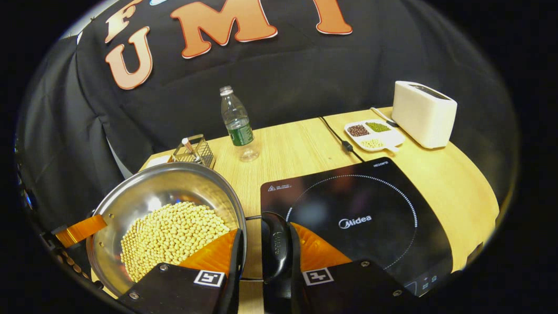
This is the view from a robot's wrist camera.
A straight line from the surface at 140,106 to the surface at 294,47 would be 29 inches long.
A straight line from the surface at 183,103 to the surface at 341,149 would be 25 inches long.
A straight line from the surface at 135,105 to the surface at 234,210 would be 31 inches long.
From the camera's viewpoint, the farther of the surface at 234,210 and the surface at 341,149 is the surface at 341,149.
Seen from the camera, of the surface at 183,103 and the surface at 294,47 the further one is the surface at 183,103.
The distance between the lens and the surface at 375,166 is 12 inches.
